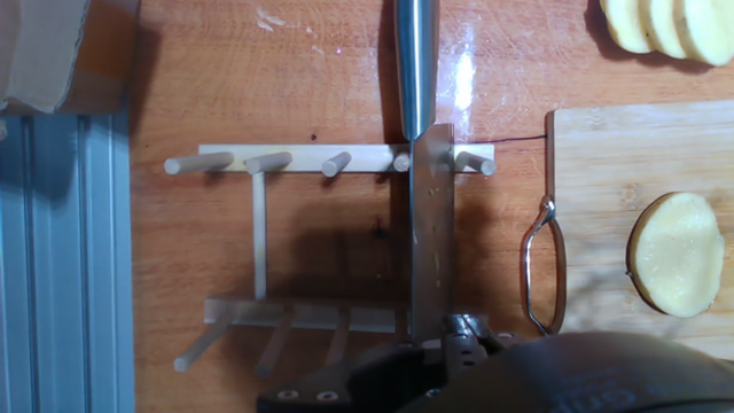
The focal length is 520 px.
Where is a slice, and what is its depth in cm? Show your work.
Location: (677, 244)
Opposite edges: (666, 312), (686, 192)
Size in pixels = sqrt((686 - 666)^2 + (312 - 192)^2) = 122 px
True size: about 8.3 cm
Depth = focal length * true size / size in pixels = 520 * 8.3 / 122 = 35.4 cm
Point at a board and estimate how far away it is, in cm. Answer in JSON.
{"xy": [635, 153], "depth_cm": 36.1}
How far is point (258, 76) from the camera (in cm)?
38.2
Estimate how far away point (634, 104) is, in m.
0.358
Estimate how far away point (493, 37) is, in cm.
37.3
